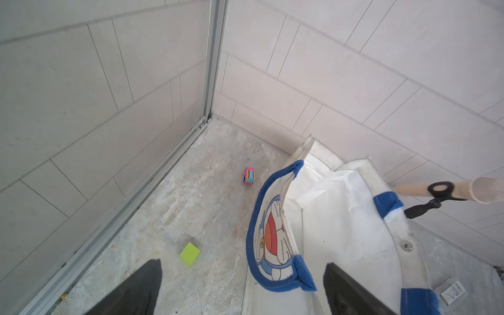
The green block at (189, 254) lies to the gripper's left.
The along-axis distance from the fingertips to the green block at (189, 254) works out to 6.8 inches.
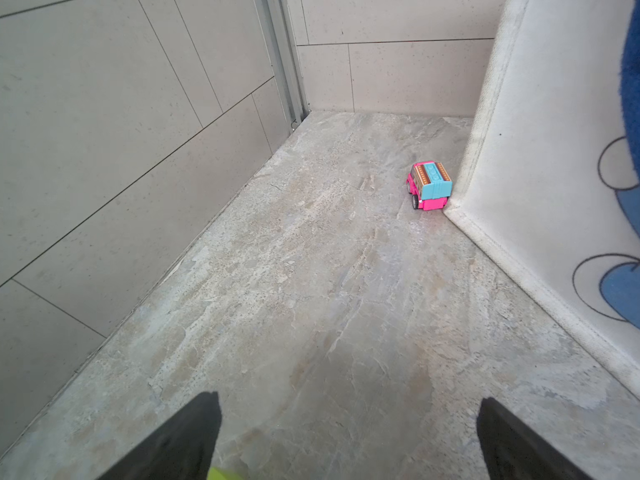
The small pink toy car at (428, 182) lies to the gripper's right.
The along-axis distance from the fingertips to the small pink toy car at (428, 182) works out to 6.4 inches.
